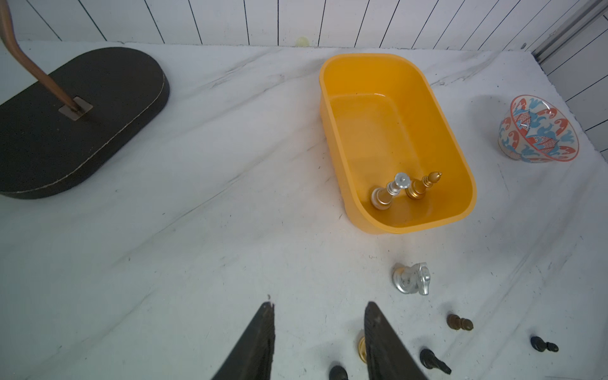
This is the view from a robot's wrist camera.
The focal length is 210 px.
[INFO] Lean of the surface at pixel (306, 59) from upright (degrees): 90°
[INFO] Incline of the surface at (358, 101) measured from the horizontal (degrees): 3°
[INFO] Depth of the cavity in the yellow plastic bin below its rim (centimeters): 6.0 cm
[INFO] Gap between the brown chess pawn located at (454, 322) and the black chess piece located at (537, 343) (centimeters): 10.6 cm
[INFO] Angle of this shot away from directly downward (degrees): 23°
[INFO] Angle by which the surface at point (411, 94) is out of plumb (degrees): 6°
